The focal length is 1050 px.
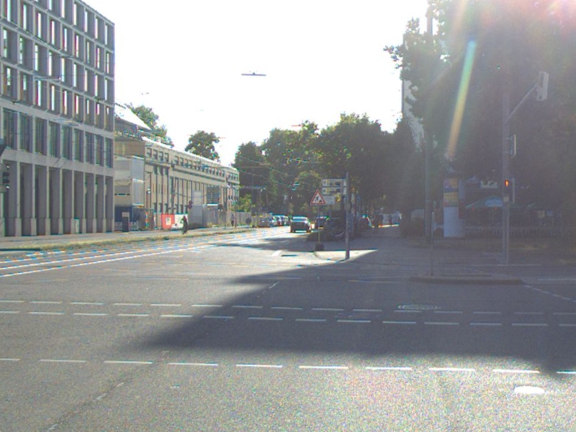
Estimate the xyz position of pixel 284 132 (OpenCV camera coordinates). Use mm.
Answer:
(-224, -5986, 79667)

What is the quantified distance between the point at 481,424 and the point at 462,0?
1729 inches

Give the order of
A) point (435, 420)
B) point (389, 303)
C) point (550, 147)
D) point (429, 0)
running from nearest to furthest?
point (435, 420) → point (389, 303) → point (550, 147) → point (429, 0)

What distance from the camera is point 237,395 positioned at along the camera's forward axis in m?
9.50

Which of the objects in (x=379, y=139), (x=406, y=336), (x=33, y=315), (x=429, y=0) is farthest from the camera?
(x=379, y=139)

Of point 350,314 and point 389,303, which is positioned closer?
point 350,314

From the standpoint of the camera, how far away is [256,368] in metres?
11.2

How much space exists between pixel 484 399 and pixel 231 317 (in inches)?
311

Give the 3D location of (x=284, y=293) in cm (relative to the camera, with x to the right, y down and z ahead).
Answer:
(-6, 149, 2109)

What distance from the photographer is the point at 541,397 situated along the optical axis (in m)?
9.42

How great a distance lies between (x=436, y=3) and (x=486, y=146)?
29.6 ft

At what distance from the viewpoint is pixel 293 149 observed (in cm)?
7935

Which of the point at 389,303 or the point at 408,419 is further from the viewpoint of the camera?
the point at 389,303

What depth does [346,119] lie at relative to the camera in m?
79.3

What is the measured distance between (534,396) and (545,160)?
36.0 meters

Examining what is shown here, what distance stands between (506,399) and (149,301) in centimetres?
1125

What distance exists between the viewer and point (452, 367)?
11236 millimetres

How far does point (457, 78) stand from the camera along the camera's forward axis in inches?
1866

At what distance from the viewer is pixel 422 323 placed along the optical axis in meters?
16.0

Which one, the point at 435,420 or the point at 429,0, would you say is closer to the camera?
the point at 435,420

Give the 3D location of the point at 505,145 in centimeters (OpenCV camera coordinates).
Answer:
(841, -259, 4002)

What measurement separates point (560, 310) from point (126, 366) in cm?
925

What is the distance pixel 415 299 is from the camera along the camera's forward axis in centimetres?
1994
